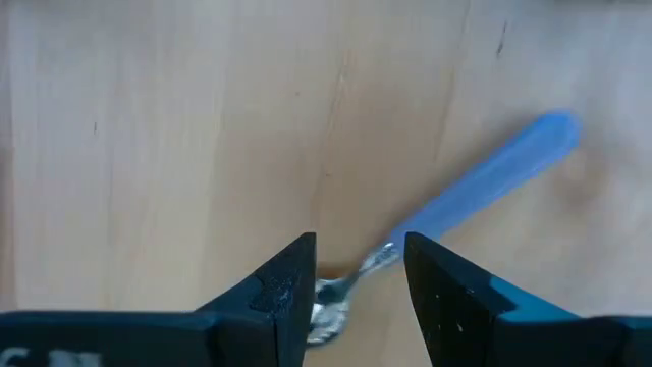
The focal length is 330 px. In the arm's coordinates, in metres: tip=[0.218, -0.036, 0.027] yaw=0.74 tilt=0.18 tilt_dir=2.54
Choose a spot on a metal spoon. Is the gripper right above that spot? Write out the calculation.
Metal spoon: at (548, 138)
Going straight down, the gripper lands at: (355, 211)
Gap right in the picture ≈ 0.081 m
Gap up in the picture ≈ 0.033 m
Picture right, in the arm's axes = (cos(yaw), sin(yaw)) = (cos(0.74), sin(0.74)) = (0.738, 0.674)
Picture up, in the arm's axes = (-sin(yaw), cos(yaw)) = (-0.674, 0.738)
Move = gap right × picture right + gap up × picture up = 0.081 × (0.738, 0.674) + 0.033 × (-0.674, 0.738) = (0.038, 0.079) m
New position = tip + move = (0.218, -0.036) + (0.038, 0.079) = (0.256, 0.043) m
Distance to move = √(0.038² + 0.079²) = 0.088 m
Lined up (within 0.02 m)? 0.088 ≥ 0.02, so no
